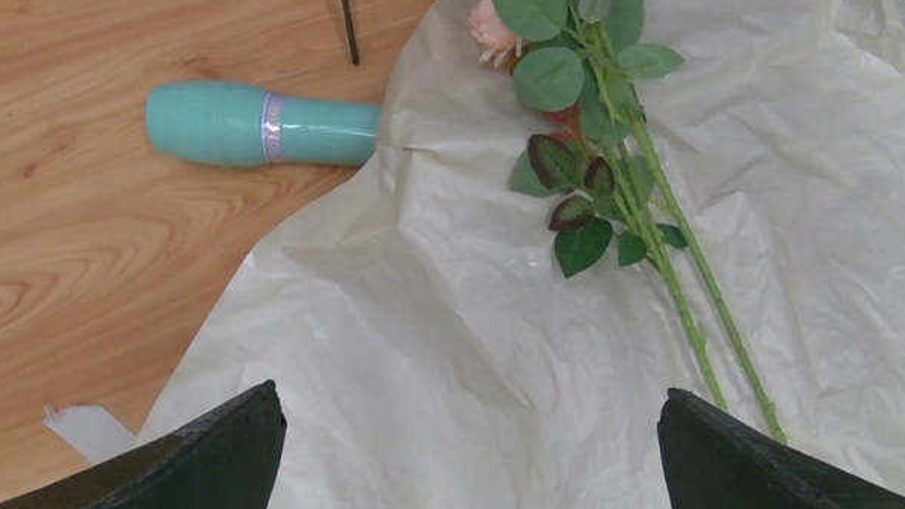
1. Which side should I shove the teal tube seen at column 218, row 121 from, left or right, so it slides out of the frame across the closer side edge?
right
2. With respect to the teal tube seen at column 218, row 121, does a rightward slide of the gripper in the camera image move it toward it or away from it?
away from it
